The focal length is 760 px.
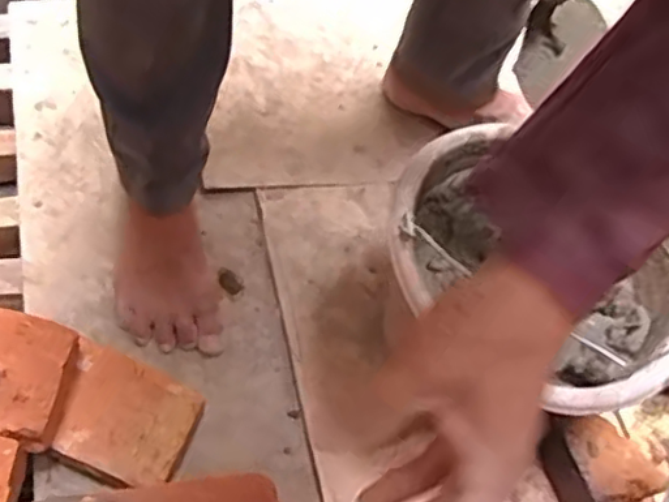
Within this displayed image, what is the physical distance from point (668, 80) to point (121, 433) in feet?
1.484

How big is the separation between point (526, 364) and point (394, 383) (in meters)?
0.054

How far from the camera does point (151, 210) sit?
696mm

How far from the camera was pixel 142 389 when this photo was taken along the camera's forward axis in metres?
0.621

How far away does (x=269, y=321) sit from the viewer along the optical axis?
2.417 ft

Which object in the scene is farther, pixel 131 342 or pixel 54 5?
pixel 54 5

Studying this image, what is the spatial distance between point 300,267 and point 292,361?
0.108 metres

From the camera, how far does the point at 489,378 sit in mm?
330

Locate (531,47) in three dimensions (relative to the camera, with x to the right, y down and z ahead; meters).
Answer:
(0.125, -0.133, 0.549)

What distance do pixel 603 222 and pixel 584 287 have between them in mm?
27

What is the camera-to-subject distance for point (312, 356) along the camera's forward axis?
0.721m

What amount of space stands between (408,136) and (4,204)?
44.9 cm

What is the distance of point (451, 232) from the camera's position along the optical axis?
0.687 meters

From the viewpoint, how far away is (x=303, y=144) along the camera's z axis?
0.860 metres

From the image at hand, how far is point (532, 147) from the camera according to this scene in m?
0.370

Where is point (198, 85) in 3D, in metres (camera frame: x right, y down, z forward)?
(-0.114, -0.134, 0.621)

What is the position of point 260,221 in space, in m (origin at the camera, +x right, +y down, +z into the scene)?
(-0.082, -0.030, 0.793)

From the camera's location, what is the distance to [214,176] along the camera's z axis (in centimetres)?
81.3

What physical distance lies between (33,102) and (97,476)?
0.441 meters
